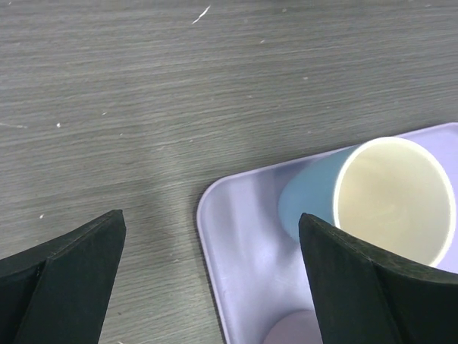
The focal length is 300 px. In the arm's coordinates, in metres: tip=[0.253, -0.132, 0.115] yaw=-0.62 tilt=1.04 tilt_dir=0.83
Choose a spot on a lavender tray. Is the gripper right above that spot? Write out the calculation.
Lavender tray: pixel (255, 262)
Going straight down, the gripper lands at: (187, 220)
Gap right in the image ≈ 0.059 m
Gap up in the image ≈ -0.035 m
Image right, in the arm's axes = (cos(yaw), sin(yaw)) = (cos(-0.62), sin(-0.62)) = (0.814, -0.581)
Image up, in the arm's axes = (-sin(yaw), cos(yaw)) = (0.581, 0.814)
Move = gap right · image right + gap up · image up = 0.059 · (0.814, -0.581) + (-0.035) · (0.581, 0.814) = (0.028, -0.063) m
Goal = tip + move = (0.253, -0.132) + (0.028, -0.063) = (0.281, -0.195) m
Distance to move = √(0.028² + (-0.063)²) = 0.069 m
Lined up (within 0.02 m)? 0.069 ≥ 0.02, so no
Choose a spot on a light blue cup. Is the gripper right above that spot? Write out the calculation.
Light blue cup: pixel (383, 190)
Going straight down, the gripper lands at: (187, 220)
Gap right in the image ≈ 0.136 m
Gap up in the image ≈ 0.022 m
Image right, in the arm's axes = (cos(yaw), sin(yaw)) = (cos(-0.62), sin(-0.62)) = (0.814, -0.581)
Image up, in the arm's axes = (-sin(yaw), cos(yaw)) = (0.581, 0.814)
Move = gap right · image right + gap up · image up = 0.136 · (0.814, -0.581) + 0.022 · (0.581, 0.814) = (0.123, -0.061) m
Goal = tip + move = (0.253, -0.132) + (0.123, -0.061) = (0.376, -0.193) m
Distance to move = √(0.123² + (-0.061)²) = 0.137 m
Lined up (within 0.02 m)? 0.137 ≥ 0.02, so no
